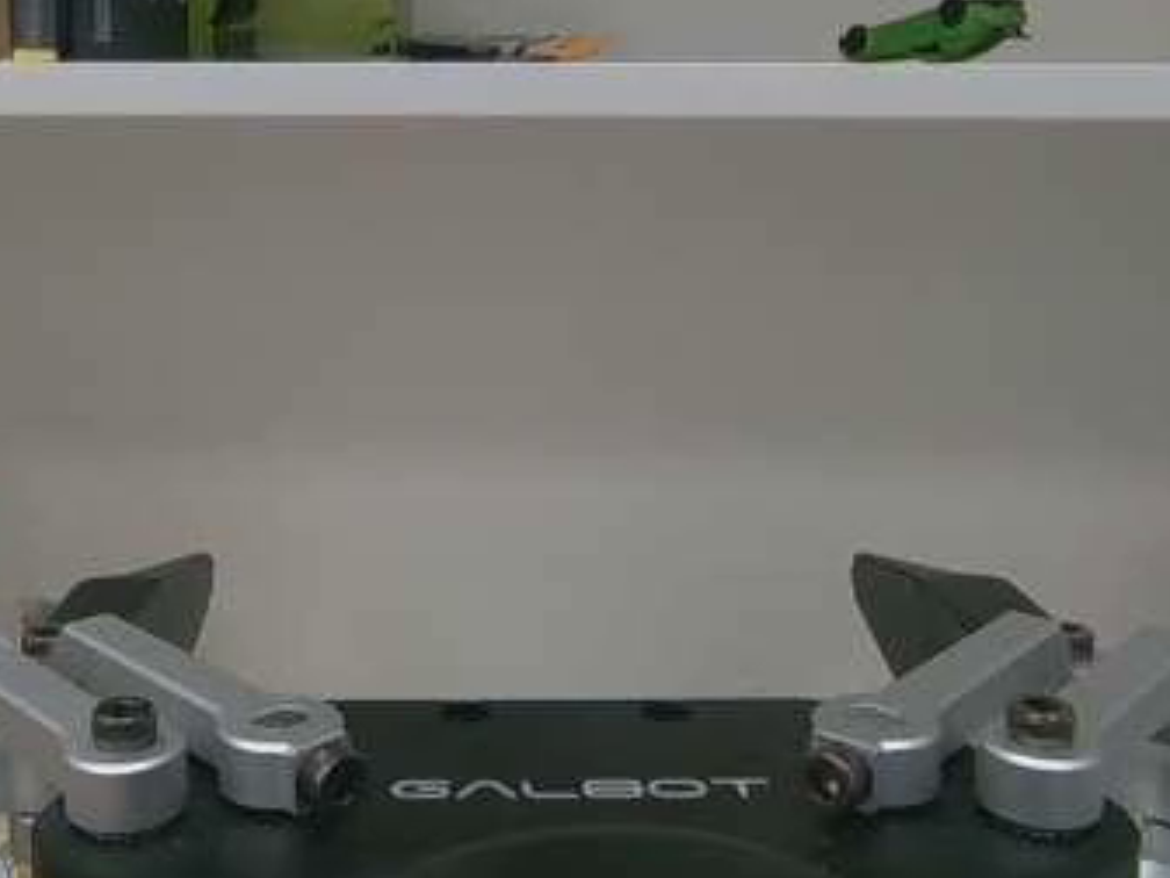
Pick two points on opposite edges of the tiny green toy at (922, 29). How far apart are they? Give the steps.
Actual size ≈ 7.6 cm
Opposite edges: (847, 29), (1025, 29)
Size in pixels = 1025 - 847 = 178 px
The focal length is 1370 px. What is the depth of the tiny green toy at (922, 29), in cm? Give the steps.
Depth = focal length × actual size / size in pixels = 1370 × 7.6 / 178 = 58.5 cm
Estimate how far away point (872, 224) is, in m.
0.708
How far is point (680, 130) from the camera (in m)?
0.707
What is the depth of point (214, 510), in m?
0.749
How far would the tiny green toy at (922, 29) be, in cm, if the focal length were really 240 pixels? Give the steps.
Depth = focal length × actual size / size in pixels = 240 × 7.6 / 178 = 10.2 cm
